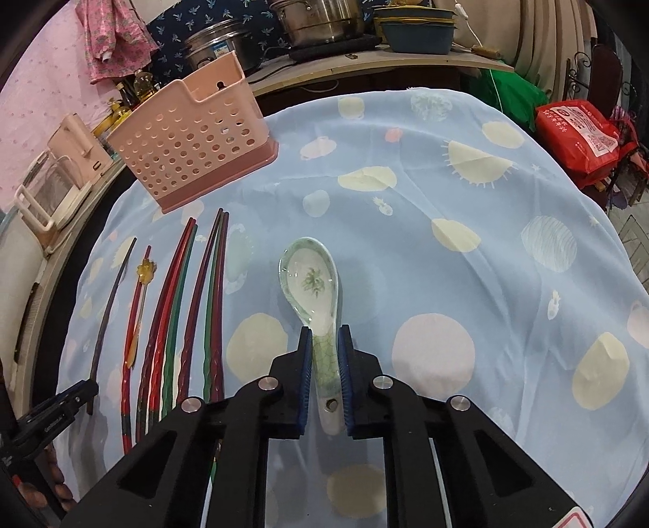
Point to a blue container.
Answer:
[417, 29]

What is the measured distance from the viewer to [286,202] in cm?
21.2

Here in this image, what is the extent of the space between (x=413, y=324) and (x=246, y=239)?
0.150m

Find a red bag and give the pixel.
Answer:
[580, 137]

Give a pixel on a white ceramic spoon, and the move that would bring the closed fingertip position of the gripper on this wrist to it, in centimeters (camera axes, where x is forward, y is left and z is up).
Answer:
(310, 284), offset (3.0, 1.1, 2.9)

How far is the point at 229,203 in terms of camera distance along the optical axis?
244 mm

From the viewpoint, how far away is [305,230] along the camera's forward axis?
193mm

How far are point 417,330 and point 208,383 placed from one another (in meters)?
0.138

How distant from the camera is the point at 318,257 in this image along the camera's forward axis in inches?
6.45

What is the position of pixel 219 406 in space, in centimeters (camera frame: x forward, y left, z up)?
(7.1, 3.6, -4.5)

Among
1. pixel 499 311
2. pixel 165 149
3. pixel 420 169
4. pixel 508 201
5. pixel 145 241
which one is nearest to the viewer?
pixel 499 311

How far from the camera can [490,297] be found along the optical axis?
12.0cm

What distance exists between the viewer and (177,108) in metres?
0.188

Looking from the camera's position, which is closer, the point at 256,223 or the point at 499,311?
the point at 499,311

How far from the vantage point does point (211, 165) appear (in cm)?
25.6

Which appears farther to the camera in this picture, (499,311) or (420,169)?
(420,169)

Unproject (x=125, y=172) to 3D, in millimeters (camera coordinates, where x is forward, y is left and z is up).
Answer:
(495, 561, 282)

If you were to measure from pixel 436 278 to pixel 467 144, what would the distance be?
5.82 inches

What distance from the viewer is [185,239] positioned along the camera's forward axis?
0.237m

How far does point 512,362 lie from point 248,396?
130 mm
